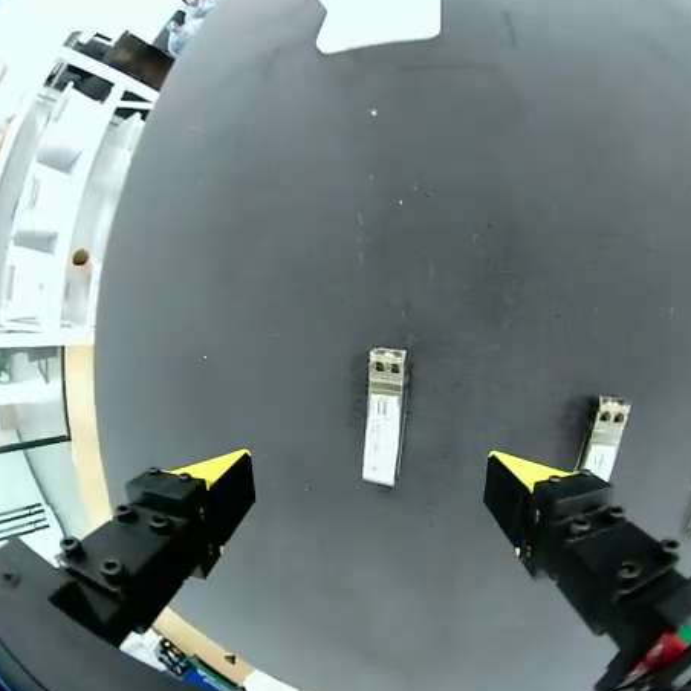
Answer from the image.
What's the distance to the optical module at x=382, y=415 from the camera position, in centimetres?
12.8 centimetres.

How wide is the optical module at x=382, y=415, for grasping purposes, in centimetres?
1.6 centimetres.

